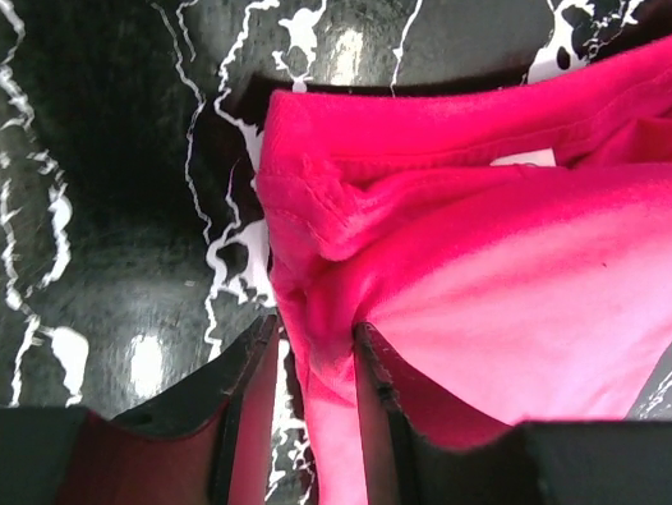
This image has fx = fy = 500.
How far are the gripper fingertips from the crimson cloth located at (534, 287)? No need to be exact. 77 mm.
